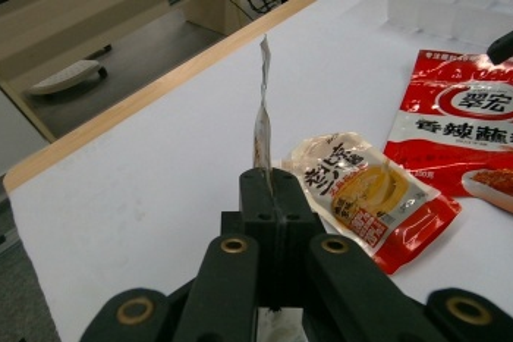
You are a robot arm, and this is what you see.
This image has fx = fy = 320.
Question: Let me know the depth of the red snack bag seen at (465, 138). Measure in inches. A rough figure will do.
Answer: In this image, the depth of the red snack bag seen at (465, 138) is roughly 13in.

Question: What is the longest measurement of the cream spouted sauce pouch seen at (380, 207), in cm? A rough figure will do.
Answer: The longest side of the cream spouted sauce pouch seen at (380, 207) is approximately 15cm.

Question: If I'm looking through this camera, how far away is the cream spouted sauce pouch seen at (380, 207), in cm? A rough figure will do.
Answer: The depth of the cream spouted sauce pouch seen at (380, 207) is 28cm.

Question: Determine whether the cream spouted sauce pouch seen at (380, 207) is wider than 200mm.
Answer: No

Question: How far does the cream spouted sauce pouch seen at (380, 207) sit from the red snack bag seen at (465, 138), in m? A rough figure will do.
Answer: Going straight from the red snack bag seen at (465, 138) to the cream spouted sauce pouch seen at (380, 207) covers 0.13m.

